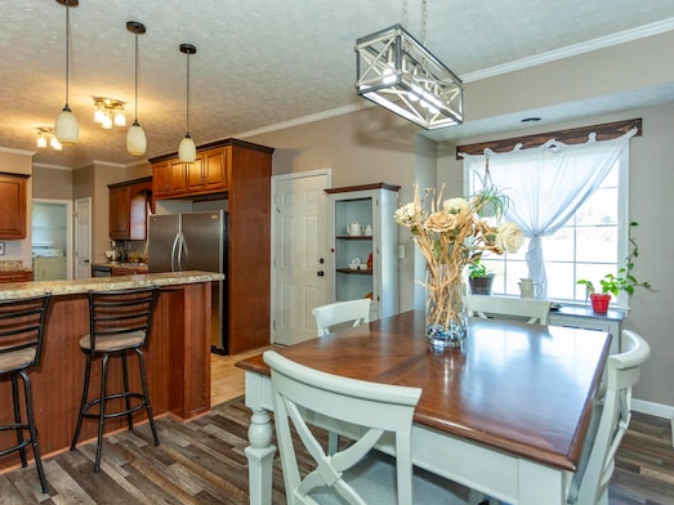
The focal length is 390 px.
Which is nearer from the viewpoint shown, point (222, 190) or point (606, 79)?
point (606, 79)

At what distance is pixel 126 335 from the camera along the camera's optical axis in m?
2.32

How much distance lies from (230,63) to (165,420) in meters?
2.73

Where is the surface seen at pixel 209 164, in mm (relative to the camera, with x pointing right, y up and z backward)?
(-1516, 1044, -4550)

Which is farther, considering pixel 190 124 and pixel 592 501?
pixel 190 124

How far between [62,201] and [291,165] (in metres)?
5.05

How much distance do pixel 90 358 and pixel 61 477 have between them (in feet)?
2.01

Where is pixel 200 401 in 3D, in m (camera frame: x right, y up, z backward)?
(-1.01, -1.09, -2.84)

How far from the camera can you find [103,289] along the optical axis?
2199mm

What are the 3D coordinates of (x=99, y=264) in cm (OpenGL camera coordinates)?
(-385, -20, -615)

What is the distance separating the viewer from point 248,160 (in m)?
4.50

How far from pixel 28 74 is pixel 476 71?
3739mm

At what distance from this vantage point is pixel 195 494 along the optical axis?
1.95 m

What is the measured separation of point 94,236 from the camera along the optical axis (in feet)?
21.4

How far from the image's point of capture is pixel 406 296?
3812 mm

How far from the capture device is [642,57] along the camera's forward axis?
2.71 meters

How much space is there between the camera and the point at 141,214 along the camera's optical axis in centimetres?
611

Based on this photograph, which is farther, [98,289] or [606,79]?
[606,79]

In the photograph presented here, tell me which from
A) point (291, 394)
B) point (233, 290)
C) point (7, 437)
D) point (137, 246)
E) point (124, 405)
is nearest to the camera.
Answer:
point (291, 394)

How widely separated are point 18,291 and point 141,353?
0.77 m

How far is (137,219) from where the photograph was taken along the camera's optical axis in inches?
241

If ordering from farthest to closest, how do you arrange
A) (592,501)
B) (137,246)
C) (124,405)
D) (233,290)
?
(137,246), (233,290), (124,405), (592,501)

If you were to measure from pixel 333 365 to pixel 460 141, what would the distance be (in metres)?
3.21
